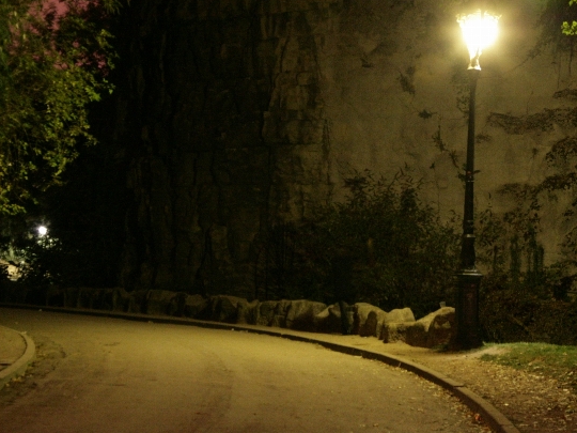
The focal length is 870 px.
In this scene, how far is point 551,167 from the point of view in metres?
27.4

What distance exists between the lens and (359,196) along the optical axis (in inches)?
1095

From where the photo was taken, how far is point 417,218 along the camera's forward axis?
26249 mm

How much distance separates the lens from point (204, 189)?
31194 millimetres

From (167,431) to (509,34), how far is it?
73.7 feet

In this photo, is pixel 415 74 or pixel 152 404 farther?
pixel 415 74

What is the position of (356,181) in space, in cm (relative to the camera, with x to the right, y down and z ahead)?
(222, -117, 2858)

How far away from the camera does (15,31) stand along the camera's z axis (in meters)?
18.5

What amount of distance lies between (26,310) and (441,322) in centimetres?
1718

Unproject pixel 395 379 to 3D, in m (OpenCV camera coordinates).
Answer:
(1.66, 2.52, 13.69)

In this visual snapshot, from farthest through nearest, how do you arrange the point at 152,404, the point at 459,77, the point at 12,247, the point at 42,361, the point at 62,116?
1. the point at 12,247
2. the point at 459,77
3. the point at 62,116
4. the point at 42,361
5. the point at 152,404

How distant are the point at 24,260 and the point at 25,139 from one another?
1239 cm

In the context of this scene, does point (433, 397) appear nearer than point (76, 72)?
Yes

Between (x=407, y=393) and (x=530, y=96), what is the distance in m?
18.0

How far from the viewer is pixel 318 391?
12003 millimetres

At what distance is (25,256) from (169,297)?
36.1 feet

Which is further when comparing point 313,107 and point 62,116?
point 313,107

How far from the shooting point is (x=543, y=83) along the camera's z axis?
27.7 metres

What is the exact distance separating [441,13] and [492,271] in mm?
9192

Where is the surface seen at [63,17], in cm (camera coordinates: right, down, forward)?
(-541, -478, 2038)

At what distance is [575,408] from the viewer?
10.1 m

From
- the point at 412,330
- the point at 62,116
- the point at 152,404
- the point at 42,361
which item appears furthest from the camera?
the point at 62,116

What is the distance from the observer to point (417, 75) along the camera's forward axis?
95.2 ft
